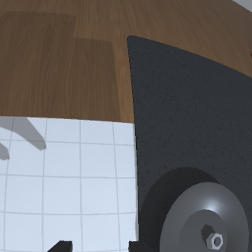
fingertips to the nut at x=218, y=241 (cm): 17.3
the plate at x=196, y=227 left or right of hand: right
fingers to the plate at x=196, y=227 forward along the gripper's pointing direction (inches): 3.1
